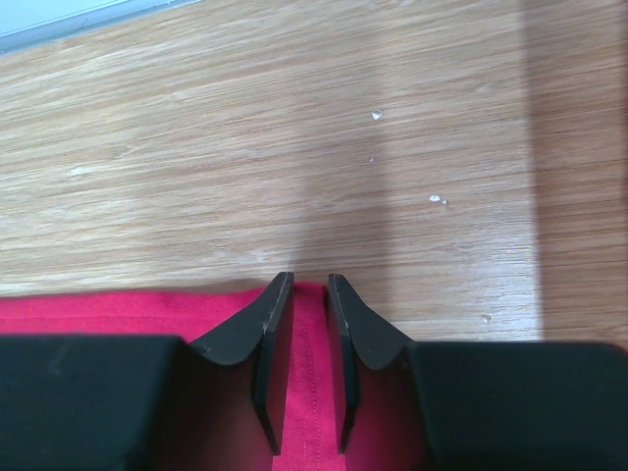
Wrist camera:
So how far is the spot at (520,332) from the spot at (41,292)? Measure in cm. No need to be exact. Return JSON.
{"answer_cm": 22}
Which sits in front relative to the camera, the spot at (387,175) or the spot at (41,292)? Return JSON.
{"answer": "spot at (387,175)"}
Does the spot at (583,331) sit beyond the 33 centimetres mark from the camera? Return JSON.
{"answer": false}
